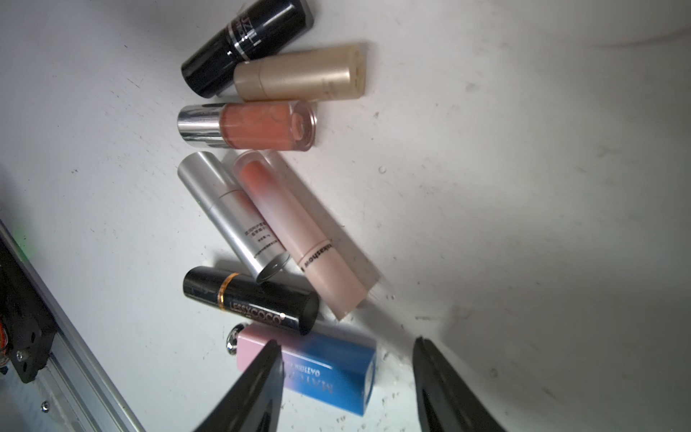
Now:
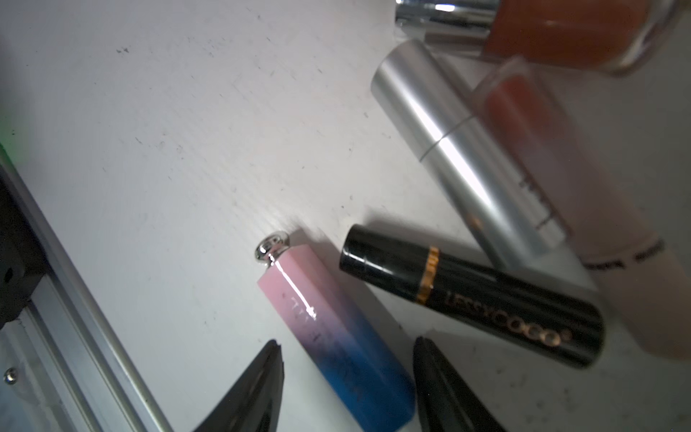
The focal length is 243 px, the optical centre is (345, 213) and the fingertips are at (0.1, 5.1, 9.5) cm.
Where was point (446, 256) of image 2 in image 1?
[233, 279]
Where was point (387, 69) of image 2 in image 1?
[182, 169]
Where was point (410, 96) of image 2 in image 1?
[194, 184]
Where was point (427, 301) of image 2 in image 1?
[223, 308]
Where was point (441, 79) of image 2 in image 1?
[214, 170]
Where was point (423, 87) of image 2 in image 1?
[201, 178]
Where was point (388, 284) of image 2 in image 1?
[207, 300]
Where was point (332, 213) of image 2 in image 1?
[197, 259]
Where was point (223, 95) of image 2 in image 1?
[130, 191]
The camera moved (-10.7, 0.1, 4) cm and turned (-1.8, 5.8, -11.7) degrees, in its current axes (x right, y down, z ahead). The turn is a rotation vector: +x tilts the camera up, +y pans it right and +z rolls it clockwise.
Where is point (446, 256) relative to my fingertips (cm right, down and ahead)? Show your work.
Match in image 1: (233, 279)
Lens distortion: small
With the camera's turn undone = (233, 279) rotated by (1.8, -5.8, 11.7) degrees = (192, 247)
Parallax in x = 192 - 446 = -254 px
Pixels from centre = 192 - 345 = -153 px
Depth = (focal length * move right - pixels from centre * move ahead) / parallax = (243 * (-10.7) - (-153) * 4) / (-254) = (-2600.1 - (-612)) / (-254) = -1988.1 / (-254) = 7.8 cm
Right of the camera = (x - centre x) * depth / focal length = (446 - 345) * 7.8 / 243 = 3.2 cm
Down from the camera = (y - centre y) * depth / focal length = (256 - 213) * 7.8 / 243 = 1.4 cm
Offset = (right, down, depth) - fingertips = (3.2, 1.4, 7.8) - (0.1, 5.1, 9.5) = (3.1, -3.7, -1.7) cm
Would closing now pinch that exact spot? no
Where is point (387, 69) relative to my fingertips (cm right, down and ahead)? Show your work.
Match in image 1: (182, 169)
Lens distortion: small
With the camera's turn undone = (182, 169) rotated by (1.8, -5.8, 11.7) degrees = (157, 120)
Parallax in x = 157 - 387 = -230 px
Pixels from centre = 157 - 345 = -188 px
Depth = (focal length * move right - pixels from centre * move ahead) / parallax = (243 * (-10.7) - (-188) * 4) / (-230) = (-2600.1 - (-752)) / (-230) = -1848.1 / (-230) = 8.0 cm
Right of the camera: about 1.4 cm
Down from the camera: about -4.5 cm
Offset = (right, down, depth) - fingertips = (1.4, -4.5, 8.0) - (0.1, 5.1, 9.5) = (1.3, -9.6, -1.5) cm
Would closing now pinch that exact spot? no
